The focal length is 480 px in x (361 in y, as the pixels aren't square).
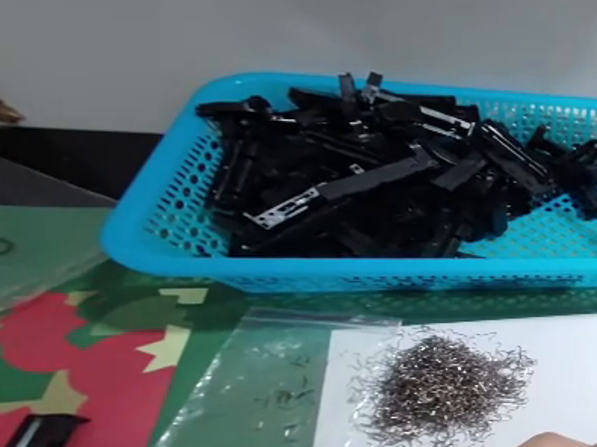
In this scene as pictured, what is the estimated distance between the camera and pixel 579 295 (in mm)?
276

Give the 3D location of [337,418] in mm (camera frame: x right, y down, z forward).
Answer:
(7, 122, 260)

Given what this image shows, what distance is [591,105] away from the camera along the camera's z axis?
0.343 m

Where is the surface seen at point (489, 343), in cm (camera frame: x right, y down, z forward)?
(8.3, 8.4, 26.8)

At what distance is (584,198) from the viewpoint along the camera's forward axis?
333mm

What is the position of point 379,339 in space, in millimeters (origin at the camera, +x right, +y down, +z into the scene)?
(29, 80, 289)

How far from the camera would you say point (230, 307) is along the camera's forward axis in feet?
1.088

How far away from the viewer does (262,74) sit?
0.390m

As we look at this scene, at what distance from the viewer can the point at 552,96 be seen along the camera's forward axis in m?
0.356

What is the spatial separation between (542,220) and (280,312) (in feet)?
0.571

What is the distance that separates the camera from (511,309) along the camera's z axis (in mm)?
284

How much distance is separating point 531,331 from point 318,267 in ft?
0.396

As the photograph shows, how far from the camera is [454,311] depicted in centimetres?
29.4

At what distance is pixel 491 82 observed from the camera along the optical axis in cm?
36.6
